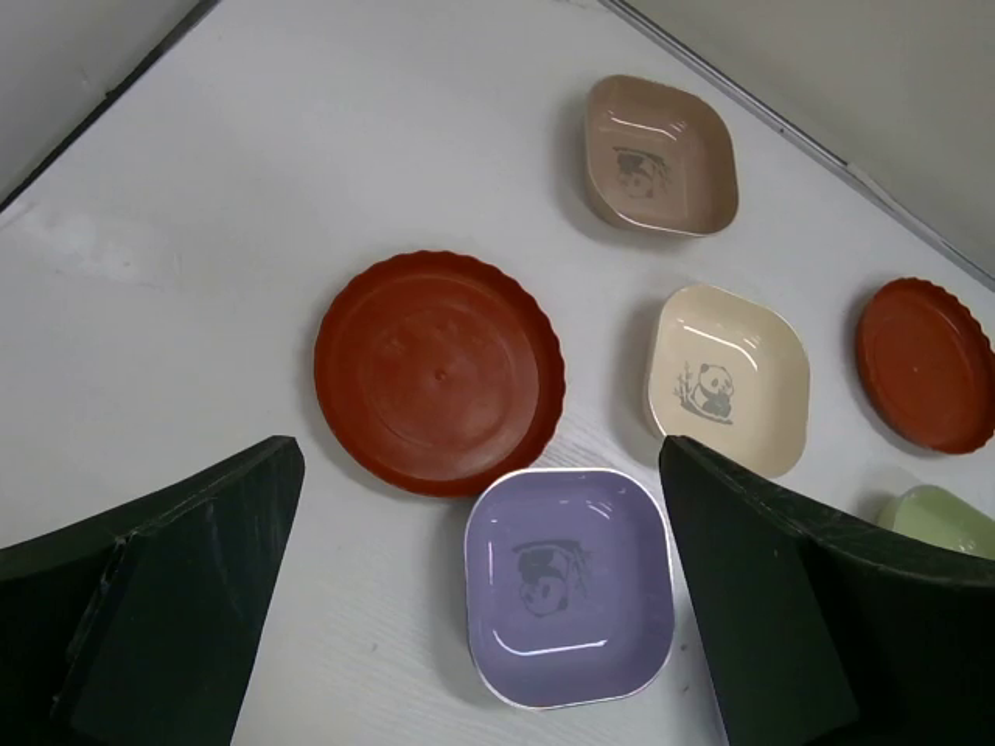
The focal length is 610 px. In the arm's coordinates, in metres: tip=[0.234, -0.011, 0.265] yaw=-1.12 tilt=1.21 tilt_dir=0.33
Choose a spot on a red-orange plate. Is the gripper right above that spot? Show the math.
Red-orange plate: pixel (440, 384)
Where the gripper would land: (367, 522)
Error right in the image ≈ 0.043 m
Error up in the image ≈ 0.094 m
Image right, in the arm's axes = (cos(yaw), sin(yaw)) = (cos(-1.12), sin(-1.12)) = (0.436, -0.900)
Image up, in the arm's axes = (-sin(yaw), cos(yaw)) = (0.900, 0.436)
Move = error right * image right + error up * image up = 0.043 * (0.436, -0.900) + 0.094 * (0.900, 0.436) = (0.103, 0.002) m
Target = tip + move = (0.234, -0.011) + (0.103, 0.002) = (0.337, -0.009) m
Length of the move = sqrt(0.103^2 + 0.002^2) = 0.103 m
Lined up (within 0.02 m)? 0.103 >= 0.02, so no
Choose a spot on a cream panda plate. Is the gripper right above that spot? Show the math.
Cream panda plate: pixel (726, 387)
Where the gripper would land: (367, 522)
Error right in the image ≈ 0.284 m
Error up in the image ≈ 0.114 m
Image right, in the arm's axes = (cos(yaw), sin(yaw)) = (cos(-1.12), sin(-1.12)) = (0.436, -0.900)
Image up, in the arm's axes = (-sin(yaw), cos(yaw)) = (0.900, 0.436)
Move = error right * image right + error up * image up = 0.284 * (0.436, -0.900) + 0.114 * (0.900, 0.436) = (0.226, -0.206) m
Target = tip + move = (0.234, -0.011) + (0.226, -0.206) = (0.460, -0.217) m
Length of the move = sqrt(0.226^2 + (-0.206)^2) = 0.306 m
Lined up (within 0.02 m)? 0.306 >= 0.02, so no
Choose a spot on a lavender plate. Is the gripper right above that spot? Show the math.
Lavender plate: pixel (568, 552)
Where the gripper would land: (367, 522)
Error right in the image ≈ 0.137 m
Error up in the image ≈ -0.017 m
Image right, in the arm's axes = (cos(yaw), sin(yaw)) = (cos(-1.12), sin(-1.12)) = (0.436, -0.900)
Image up, in the arm's axes = (-sin(yaw), cos(yaw)) = (0.900, 0.436)
Move = error right * image right + error up * image up = 0.137 * (0.436, -0.900) + (-0.017) * (0.900, 0.436) = (0.044, -0.131) m
Target = tip + move = (0.234, -0.011) + (0.044, -0.131) = (0.278, -0.142) m
Length of the move = sqrt(0.044^2 + (-0.131)^2) = 0.138 m
Lined up (within 0.02 m)? 0.138 >= 0.02, so no
